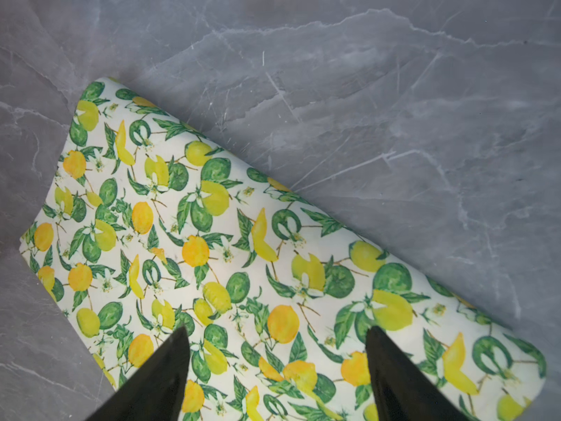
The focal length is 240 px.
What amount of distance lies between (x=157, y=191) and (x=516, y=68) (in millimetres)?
266

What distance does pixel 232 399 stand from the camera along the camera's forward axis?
0.605ft

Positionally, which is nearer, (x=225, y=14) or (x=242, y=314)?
(x=242, y=314)

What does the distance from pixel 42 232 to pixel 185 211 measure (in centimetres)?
15.2

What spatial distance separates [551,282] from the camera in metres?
0.15

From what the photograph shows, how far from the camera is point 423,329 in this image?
14.4 centimetres

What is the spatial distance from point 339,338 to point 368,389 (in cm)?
3.8

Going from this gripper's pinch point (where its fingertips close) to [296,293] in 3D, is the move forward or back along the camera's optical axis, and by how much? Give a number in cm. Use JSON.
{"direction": "forward", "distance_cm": 6.1}

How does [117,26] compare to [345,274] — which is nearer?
[345,274]

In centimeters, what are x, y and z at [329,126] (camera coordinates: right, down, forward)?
(3.8, -6.1, 18.3)

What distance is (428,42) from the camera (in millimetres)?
170

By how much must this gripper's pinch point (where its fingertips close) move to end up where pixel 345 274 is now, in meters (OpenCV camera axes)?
(0.043, -0.010, 0.054)

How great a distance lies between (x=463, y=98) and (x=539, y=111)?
0.04m

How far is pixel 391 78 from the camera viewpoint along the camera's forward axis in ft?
0.57

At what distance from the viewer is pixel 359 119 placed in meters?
0.18

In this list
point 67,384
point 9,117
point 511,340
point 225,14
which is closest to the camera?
point 511,340

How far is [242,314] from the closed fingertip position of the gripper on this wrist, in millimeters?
80

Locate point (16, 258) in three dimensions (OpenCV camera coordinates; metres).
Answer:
(-0.280, 0.047, 0.247)

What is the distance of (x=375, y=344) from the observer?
3.44 inches

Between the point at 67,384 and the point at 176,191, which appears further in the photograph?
the point at 67,384

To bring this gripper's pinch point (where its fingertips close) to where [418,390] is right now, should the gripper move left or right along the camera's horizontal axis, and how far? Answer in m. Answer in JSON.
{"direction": "right", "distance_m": 0.039}

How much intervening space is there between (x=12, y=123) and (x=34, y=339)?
0.720ft

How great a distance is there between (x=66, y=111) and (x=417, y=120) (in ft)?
1.09

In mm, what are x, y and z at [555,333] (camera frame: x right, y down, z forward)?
(171, 71, 151)

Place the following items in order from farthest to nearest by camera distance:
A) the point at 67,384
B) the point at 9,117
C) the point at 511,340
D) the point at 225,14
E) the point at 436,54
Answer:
the point at 9,117 > the point at 67,384 > the point at 225,14 > the point at 436,54 > the point at 511,340

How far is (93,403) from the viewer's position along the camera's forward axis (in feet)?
0.72

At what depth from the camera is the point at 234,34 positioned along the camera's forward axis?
20.3cm
